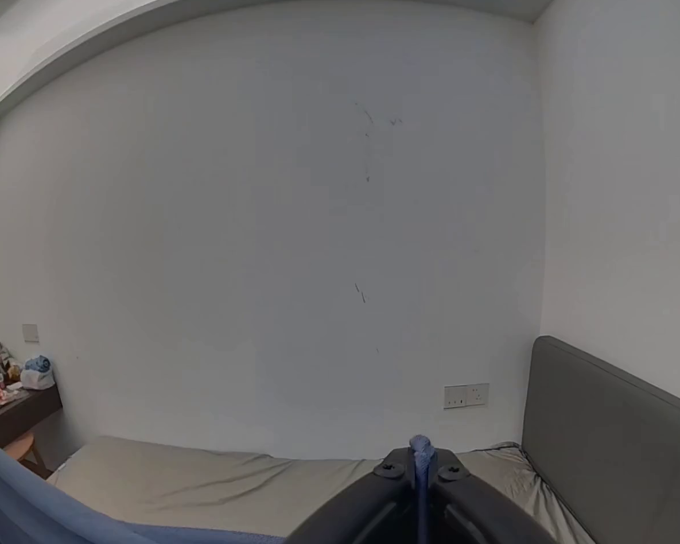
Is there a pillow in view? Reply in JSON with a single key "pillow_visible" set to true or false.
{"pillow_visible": false}
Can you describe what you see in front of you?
I see a bed with a beige sheet and a grey headboard against a plain pale wall, with blue fabric by my gripper and part of a desk at the left.
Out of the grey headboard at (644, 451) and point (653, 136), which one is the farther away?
Point (653, 136).
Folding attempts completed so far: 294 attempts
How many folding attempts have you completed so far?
I have completed 294 attempts so far.
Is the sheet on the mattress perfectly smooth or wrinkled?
The sheet is wrinkled.
